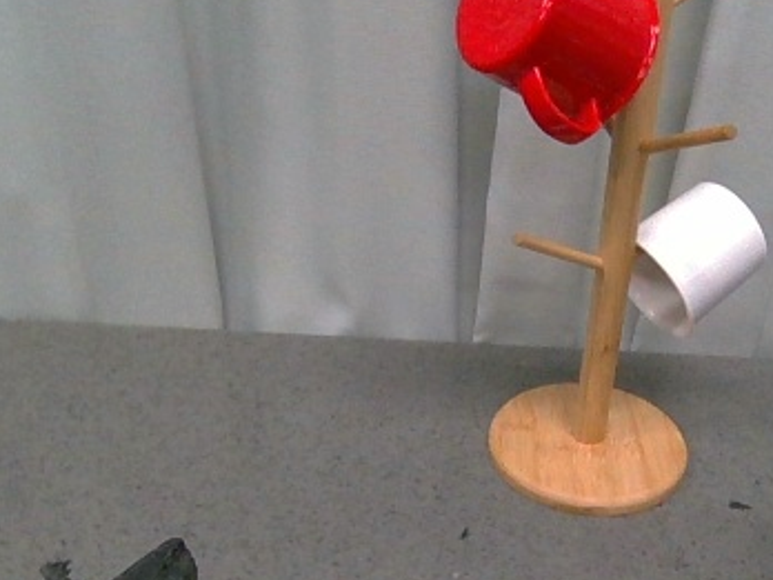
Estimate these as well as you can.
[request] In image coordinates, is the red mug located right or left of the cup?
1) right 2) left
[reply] 2
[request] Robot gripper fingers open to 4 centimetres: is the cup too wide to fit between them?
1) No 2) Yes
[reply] 2
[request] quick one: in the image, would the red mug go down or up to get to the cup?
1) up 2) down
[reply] 2
